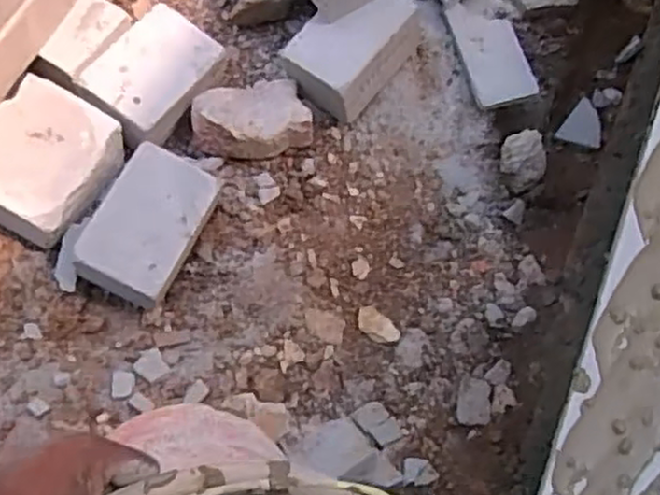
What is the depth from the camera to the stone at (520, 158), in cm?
122.4
